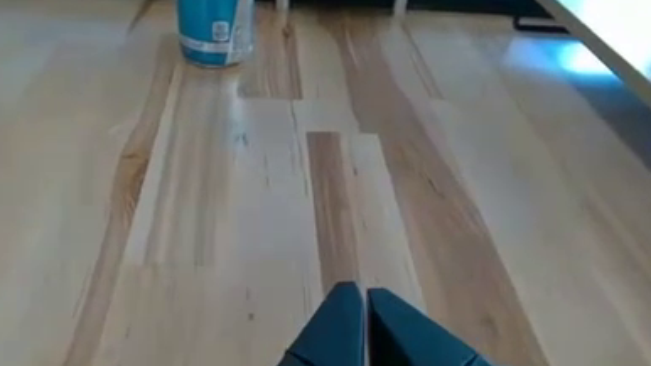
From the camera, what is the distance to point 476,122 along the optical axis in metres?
0.37

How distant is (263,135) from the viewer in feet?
1.08

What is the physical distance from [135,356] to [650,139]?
13.76 inches

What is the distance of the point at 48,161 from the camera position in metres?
0.29

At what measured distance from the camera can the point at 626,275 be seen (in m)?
0.26

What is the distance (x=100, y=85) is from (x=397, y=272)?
0.24 meters

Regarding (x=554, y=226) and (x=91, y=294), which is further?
(x=554, y=226)

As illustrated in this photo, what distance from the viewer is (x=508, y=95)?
15.86 inches

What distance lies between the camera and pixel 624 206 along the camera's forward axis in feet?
1.00

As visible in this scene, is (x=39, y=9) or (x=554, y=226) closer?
(x=554, y=226)

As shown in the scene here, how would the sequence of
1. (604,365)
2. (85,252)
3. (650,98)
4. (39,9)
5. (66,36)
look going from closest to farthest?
1. (604,365)
2. (85,252)
3. (650,98)
4. (66,36)
5. (39,9)

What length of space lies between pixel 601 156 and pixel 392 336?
0.32m

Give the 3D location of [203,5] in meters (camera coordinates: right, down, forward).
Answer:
(-0.081, -0.117, 0.371)

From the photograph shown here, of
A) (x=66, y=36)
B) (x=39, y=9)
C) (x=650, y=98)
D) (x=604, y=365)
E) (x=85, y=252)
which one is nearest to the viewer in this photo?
(x=604, y=365)

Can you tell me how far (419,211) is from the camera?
0.29 metres

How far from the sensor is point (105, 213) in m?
0.26

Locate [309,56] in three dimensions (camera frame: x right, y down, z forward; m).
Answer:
(-0.012, -0.096, 0.425)

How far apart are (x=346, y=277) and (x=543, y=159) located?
16.6 centimetres

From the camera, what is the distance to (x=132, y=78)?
37.4cm

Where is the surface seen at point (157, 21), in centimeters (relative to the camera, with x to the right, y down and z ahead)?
(-13.8, -13.2, 45.5)

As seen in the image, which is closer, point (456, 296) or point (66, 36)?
point (456, 296)

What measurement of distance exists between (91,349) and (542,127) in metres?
0.30

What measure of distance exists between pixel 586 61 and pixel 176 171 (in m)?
0.36
